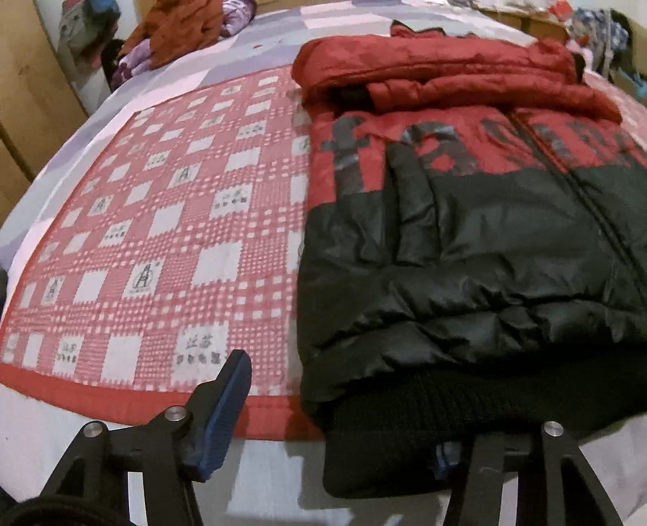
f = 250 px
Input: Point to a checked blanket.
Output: (170, 225)
